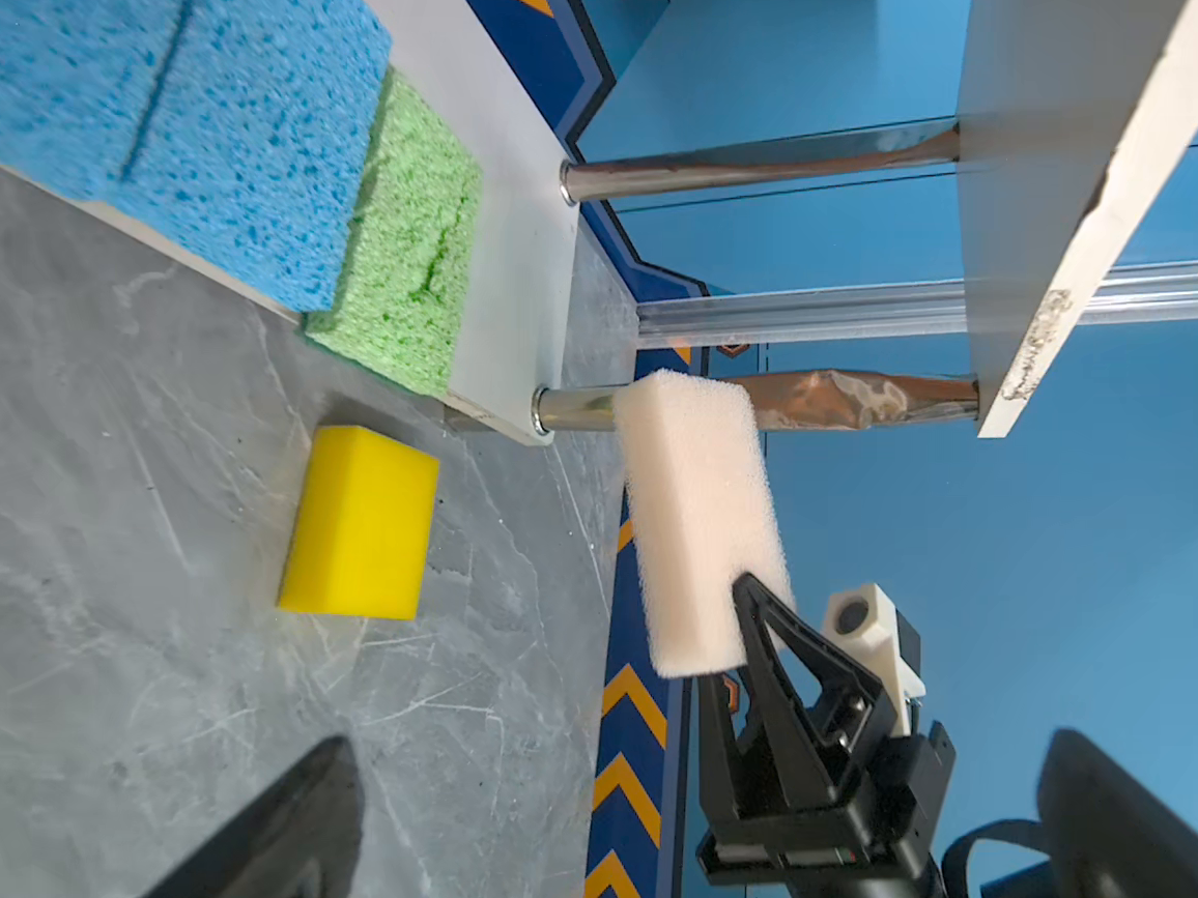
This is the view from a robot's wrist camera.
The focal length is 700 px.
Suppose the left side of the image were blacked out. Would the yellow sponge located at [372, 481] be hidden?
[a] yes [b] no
[a]
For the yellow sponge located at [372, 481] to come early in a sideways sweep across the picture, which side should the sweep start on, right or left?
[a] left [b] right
[a]
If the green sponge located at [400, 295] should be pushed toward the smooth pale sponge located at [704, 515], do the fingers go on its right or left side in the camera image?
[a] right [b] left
[b]
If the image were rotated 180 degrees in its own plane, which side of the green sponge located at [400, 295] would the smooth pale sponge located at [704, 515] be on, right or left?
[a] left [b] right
[a]
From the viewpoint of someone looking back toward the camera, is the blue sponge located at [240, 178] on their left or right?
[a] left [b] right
[b]
